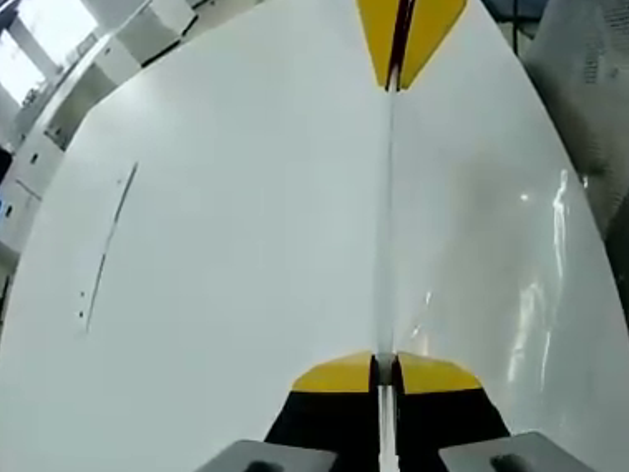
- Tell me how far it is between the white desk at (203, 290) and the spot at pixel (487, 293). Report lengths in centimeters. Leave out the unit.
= 26
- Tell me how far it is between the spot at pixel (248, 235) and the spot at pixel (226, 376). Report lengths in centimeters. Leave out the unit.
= 14
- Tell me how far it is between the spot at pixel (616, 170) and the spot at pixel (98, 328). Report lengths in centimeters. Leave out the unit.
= 59
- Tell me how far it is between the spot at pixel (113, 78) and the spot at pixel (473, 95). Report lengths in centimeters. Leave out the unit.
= 293
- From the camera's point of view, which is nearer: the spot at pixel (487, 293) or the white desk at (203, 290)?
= spot at pixel (487, 293)
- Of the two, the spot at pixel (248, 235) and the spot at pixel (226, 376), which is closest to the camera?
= spot at pixel (226, 376)
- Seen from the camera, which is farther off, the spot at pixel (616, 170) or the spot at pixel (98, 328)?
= spot at pixel (98, 328)
